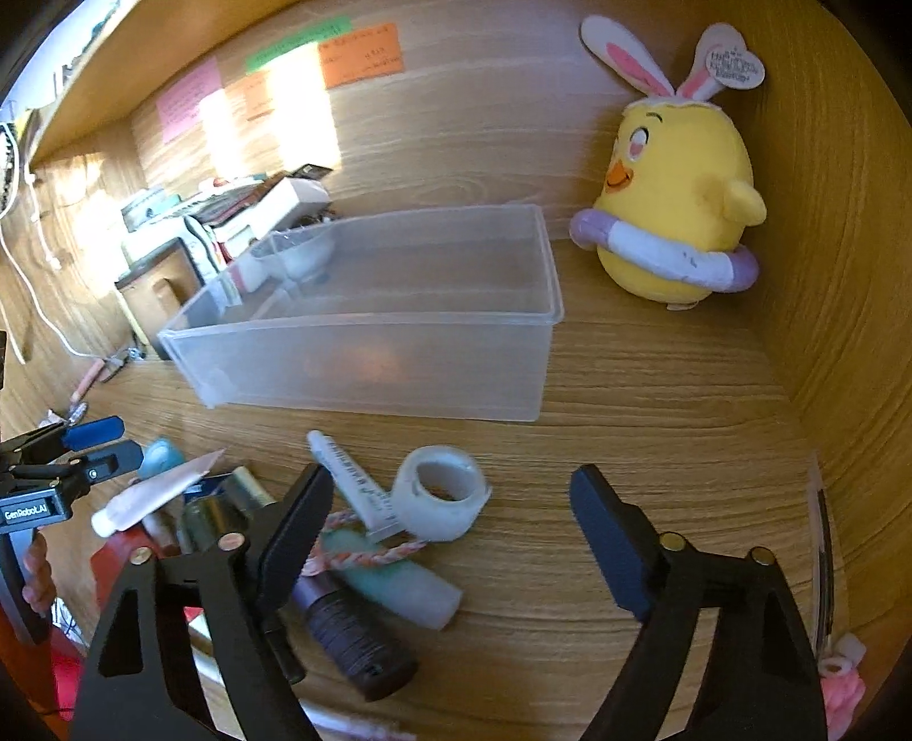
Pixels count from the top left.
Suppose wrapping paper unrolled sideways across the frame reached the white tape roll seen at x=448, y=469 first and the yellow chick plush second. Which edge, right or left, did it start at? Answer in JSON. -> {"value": "left"}
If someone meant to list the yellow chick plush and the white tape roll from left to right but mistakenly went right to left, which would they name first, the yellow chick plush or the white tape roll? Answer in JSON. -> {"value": "the yellow chick plush"}
